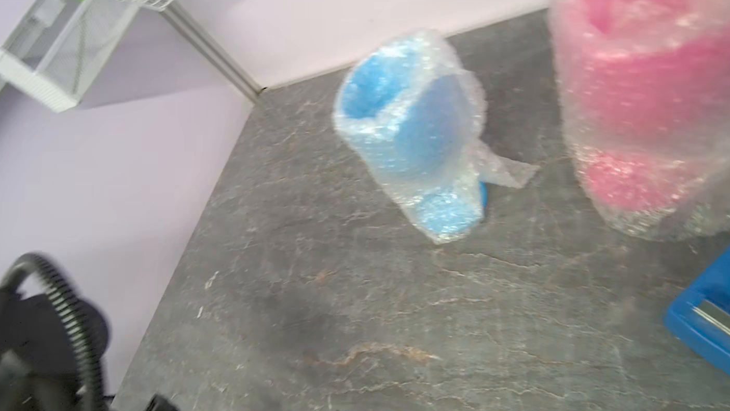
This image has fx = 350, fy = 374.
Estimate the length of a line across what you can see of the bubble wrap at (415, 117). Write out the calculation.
Actual size ≈ 17.4 cm
Opposite edges: (367, 57), (485, 203)
Size in pixels = sqrt((485 - 367)^2 + (203 - 57)^2) = 188 px
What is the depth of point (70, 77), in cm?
51.4
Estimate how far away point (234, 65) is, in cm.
82.8
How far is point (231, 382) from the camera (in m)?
0.481
